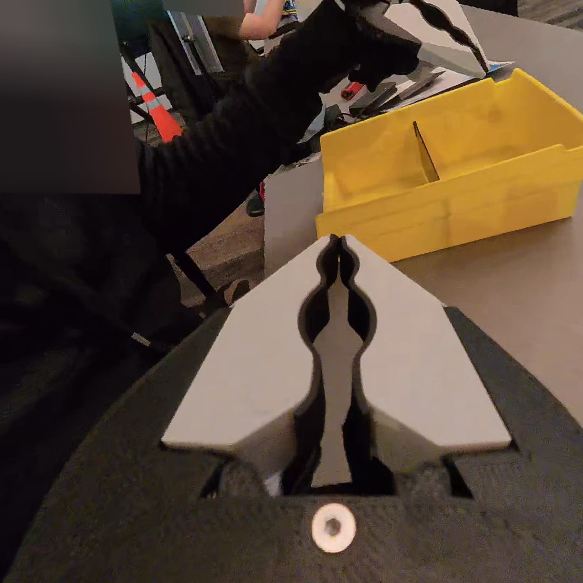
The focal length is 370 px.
what is distance of point 455,448 to the camera
[mm] Roughly is fine. Answer in a sentence. From the look of it, point 455,448 is 61 mm from the camera.
Distance from camera to point 497,71: does it exceed 300 mm? Yes
Report the depth value at point 412,421. [mm] Roughly is fine. Answer in a sentence. Point 412,421 is at a depth of 66 mm.
What depth would a depth sensor at the camera report for the yellow bin at 460,210 in mm? Roughly is fine. Answer in a sentence. The z-distance from the camera to the yellow bin at 460,210 is 371 mm.
How far would I have to move to get from point 424,481 to the yellow bin at 460,210 in a straight line in mm? Roughly is fine. Answer in a sentence. A string stretched from point 424,481 to the yellow bin at 460,210 would measure 373 mm.
